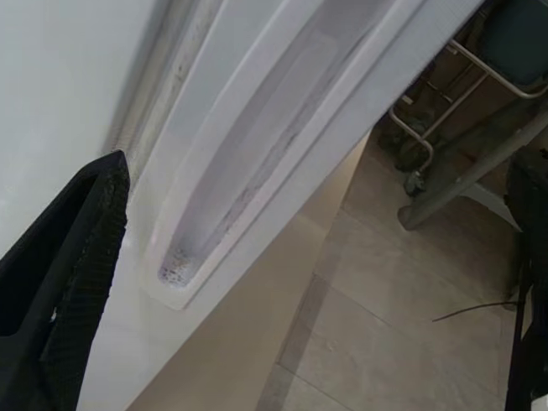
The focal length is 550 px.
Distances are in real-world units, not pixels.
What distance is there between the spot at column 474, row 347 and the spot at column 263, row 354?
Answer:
Approx. 157.7 centimeters.
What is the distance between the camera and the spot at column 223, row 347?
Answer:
Approx. 38.3 centimeters.
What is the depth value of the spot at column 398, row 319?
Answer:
Approx. 175.1 centimeters.
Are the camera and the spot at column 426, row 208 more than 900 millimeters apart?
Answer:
Yep.
